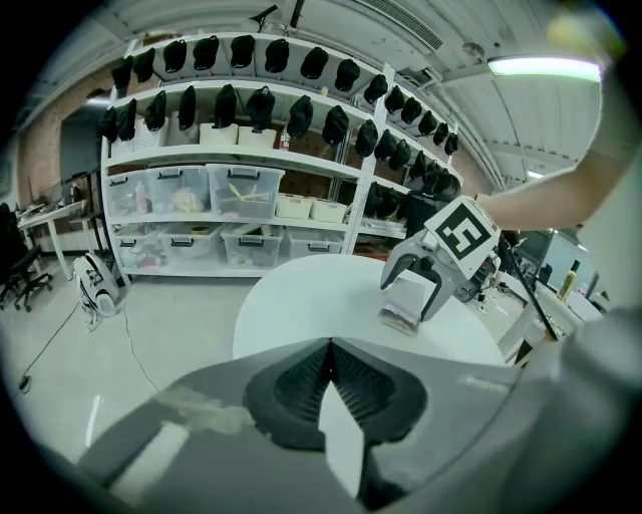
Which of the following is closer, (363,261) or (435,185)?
(363,261)

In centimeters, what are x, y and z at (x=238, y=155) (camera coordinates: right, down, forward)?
(-55.8, -68.5, 76.8)

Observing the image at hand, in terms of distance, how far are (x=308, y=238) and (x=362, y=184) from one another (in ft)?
1.941

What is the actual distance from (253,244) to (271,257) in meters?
0.177

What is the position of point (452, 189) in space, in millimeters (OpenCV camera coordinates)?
(875, -504, 799)

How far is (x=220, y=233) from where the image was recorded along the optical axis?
0.936 m

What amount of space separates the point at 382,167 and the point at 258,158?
129.4 cm

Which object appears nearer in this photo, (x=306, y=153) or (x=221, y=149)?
(x=221, y=149)

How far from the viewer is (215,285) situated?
1.086m

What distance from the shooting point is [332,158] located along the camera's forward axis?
1403mm

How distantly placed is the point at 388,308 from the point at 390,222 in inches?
54.13

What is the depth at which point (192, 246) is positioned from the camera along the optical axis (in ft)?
2.645

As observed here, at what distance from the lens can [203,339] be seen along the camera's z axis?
675mm

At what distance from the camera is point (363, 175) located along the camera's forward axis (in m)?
0.995

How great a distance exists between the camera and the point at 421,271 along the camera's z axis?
107.0 centimetres

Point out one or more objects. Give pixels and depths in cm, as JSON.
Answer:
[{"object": "carton", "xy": [406, 302], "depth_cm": 23.3}]

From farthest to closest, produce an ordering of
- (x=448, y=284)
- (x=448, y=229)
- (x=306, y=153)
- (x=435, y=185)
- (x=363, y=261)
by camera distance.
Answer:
(x=306, y=153)
(x=435, y=185)
(x=363, y=261)
(x=448, y=284)
(x=448, y=229)

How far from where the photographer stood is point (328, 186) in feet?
5.041
